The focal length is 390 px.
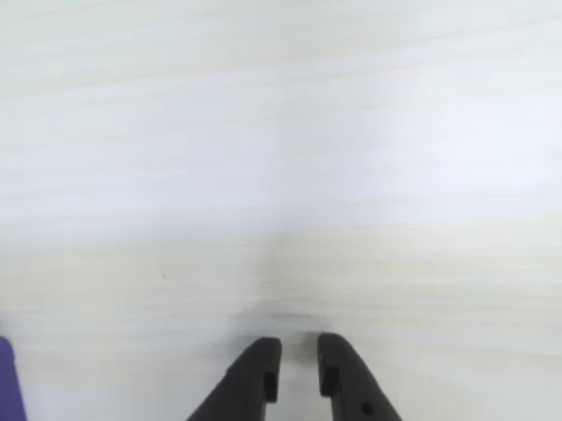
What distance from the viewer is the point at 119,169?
136 millimetres

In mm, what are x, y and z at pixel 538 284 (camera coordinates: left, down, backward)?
(-79, 23, -126)

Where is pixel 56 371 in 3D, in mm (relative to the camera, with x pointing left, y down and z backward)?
(86, 62, -139)

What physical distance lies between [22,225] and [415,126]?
144 mm

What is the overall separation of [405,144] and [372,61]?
0.028 m

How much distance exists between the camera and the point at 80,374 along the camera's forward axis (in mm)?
138

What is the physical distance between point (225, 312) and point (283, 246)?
0.031 metres

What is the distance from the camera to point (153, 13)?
0.445ft

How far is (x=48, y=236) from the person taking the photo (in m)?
0.138

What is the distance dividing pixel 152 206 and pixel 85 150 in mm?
33

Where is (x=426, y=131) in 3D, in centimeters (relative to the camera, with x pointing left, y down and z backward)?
(-4.5, -2.5, -12.8)

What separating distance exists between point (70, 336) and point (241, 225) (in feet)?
0.258

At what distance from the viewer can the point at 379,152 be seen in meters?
0.129

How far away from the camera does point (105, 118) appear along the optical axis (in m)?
0.137

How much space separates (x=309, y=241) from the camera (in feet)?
0.431

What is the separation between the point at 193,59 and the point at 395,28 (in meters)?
0.066

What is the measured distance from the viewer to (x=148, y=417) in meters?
0.136

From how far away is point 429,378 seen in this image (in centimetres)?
13.0
